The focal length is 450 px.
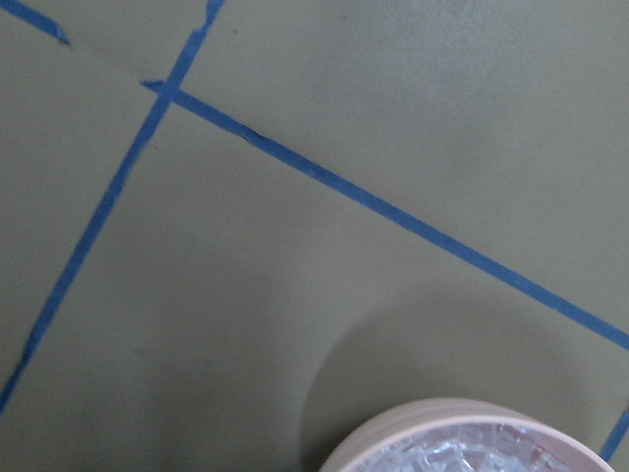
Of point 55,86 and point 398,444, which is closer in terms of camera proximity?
point 398,444

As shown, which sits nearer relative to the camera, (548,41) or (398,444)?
(398,444)

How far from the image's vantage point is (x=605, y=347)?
326mm

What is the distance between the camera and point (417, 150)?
31.4cm

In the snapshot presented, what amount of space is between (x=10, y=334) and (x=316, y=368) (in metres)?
0.22

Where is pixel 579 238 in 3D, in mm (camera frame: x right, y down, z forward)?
(186, 3, 321)

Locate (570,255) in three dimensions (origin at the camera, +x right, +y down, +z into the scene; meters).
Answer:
(0.180, 0.015, 0.321)

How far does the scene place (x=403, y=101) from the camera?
31.2 centimetres

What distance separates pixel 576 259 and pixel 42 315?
375 millimetres

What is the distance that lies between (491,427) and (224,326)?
7.26 inches

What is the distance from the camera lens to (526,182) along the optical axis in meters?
0.32

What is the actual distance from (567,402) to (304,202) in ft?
0.78

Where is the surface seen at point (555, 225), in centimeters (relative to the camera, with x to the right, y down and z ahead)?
(16.9, -0.6, 32.0)

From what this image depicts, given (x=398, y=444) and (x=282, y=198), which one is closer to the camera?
(x=398, y=444)

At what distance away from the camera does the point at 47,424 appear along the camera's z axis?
321mm

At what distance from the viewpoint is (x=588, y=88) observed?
31.4 cm

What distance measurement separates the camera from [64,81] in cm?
30.6

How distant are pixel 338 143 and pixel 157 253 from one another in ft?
0.48

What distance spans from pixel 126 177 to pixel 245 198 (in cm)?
8.2

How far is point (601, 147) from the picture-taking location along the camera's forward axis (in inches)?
12.49

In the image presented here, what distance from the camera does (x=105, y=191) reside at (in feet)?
1.02
